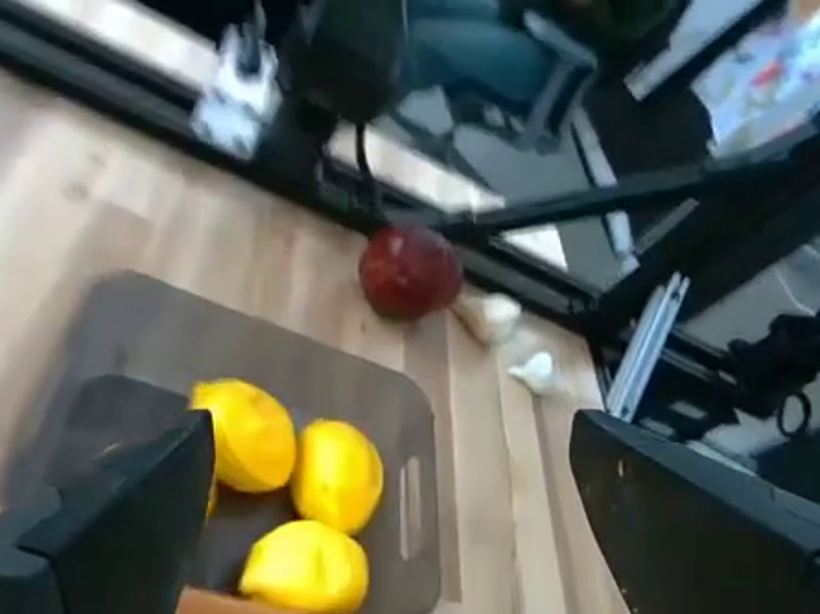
distance from fingertips to the yellow lemon @ (x=253, y=421) (cm): 21.9
